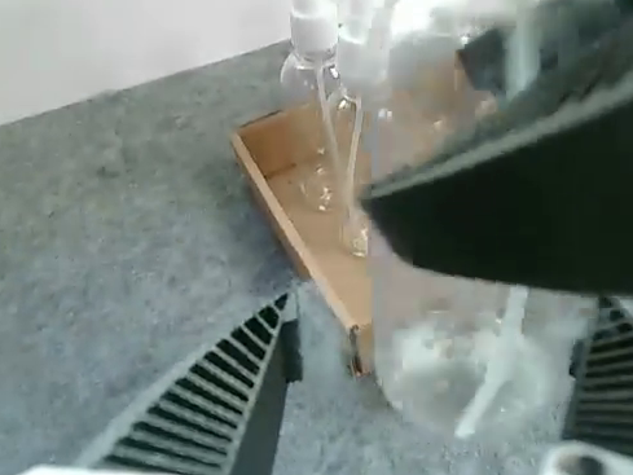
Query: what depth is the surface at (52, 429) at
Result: 30.5 cm, roughly.
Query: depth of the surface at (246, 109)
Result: I'd estimate 45.8 cm.
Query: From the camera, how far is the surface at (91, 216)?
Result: Depth: 40.3 cm.
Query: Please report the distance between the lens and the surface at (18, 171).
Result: About 44.9 cm from the camera.
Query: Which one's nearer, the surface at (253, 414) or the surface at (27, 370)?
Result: I'd say the surface at (253, 414).
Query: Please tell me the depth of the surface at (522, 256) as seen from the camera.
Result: Depth: 7.5 cm.
